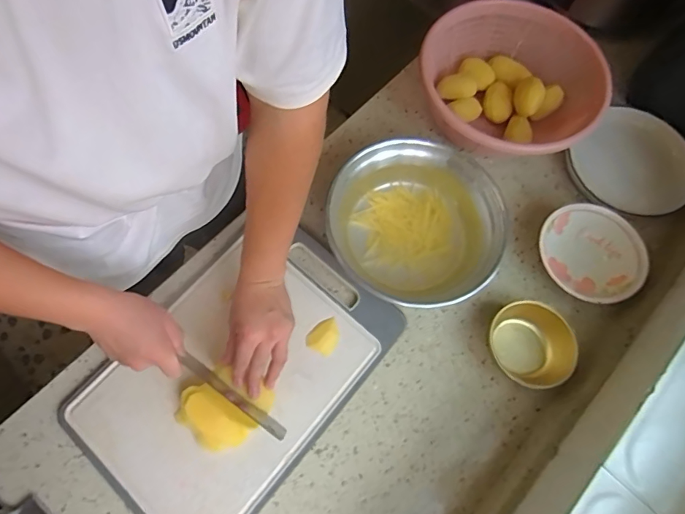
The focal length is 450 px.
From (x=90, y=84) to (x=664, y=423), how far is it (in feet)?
2.10

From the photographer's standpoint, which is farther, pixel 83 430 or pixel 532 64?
pixel 532 64

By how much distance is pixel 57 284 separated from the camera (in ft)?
1.49

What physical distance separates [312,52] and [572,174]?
0.59 metres

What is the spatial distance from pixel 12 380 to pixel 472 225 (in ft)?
4.39

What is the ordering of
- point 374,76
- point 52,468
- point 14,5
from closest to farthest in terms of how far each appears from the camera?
point 14,5 → point 52,468 → point 374,76

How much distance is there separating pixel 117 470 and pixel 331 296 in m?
0.37

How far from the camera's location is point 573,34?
732mm

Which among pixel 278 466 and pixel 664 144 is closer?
pixel 278 466

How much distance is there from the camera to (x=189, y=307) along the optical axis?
0.66 metres

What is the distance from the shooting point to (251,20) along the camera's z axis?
11.87 inches

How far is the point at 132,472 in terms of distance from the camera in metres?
0.58

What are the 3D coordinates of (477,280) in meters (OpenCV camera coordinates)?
(0.185, 0.031, 0.649)

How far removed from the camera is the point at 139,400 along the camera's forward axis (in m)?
0.60

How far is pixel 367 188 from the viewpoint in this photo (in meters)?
0.71

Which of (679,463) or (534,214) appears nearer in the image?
(679,463)

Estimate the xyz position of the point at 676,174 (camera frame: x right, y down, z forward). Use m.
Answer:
(0.530, -0.135, 0.763)

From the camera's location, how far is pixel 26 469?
570 mm

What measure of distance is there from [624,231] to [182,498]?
2.396 ft

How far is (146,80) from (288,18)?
0.372ft

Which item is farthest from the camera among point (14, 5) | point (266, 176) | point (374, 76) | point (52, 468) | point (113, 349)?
point (374, 76)

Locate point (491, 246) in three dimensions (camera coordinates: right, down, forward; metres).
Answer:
(0.208, -0.018, 0.661)

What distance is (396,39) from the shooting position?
966 millimetres
